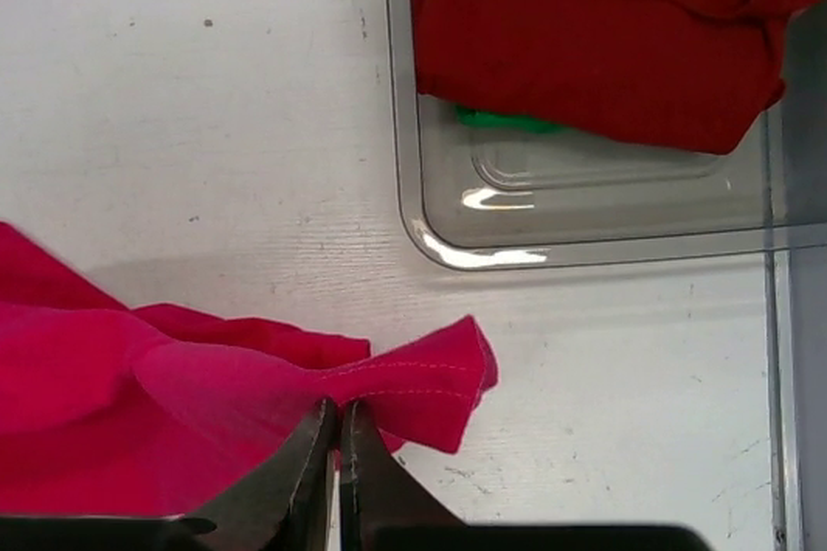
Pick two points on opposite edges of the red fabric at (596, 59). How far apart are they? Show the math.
Physical size ≈ 22.5 cm
Edge pixels: (416, 59), (781, 59)
Size in the image = 781 - 416 = 365 px
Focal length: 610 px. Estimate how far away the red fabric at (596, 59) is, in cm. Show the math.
Distance from the camera = focal length * physical size / size in the image = 610 * 22.5 / 365 = 37.6 cm
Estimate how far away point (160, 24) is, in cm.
43.6
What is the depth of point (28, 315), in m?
0.392
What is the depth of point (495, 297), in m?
0.442
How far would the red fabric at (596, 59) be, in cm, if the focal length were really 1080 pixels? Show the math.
Distance from the camera = focal length * physical size / size in the image = 1080 * 22.5 / 365 = 66.6 cm
